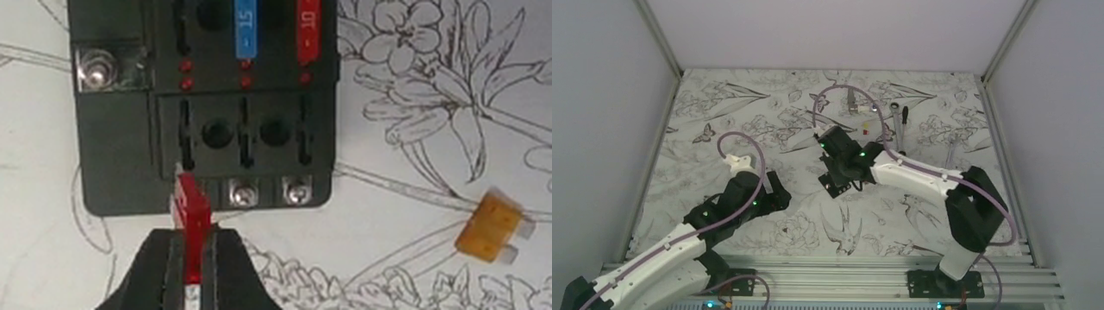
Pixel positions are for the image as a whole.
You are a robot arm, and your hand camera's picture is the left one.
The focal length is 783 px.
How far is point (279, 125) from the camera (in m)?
0.202
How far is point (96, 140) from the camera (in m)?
0.215
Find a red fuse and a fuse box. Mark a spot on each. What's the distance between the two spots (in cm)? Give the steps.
Red fuse: at (191, 211), depth ~ 14.0 cm
Fuse box: at (205, 60), depth ~ 19.4 cm
Offset across the image ~ 3.4 cm
Depth offset = 19.4 - 14.0 = 5.4 cm
Total distance = sqrt(offset across the image**2 + depth offset**2) = sqrt(3.4**2 + 5.4**2) = 6.4 cm
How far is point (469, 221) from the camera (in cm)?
23.0
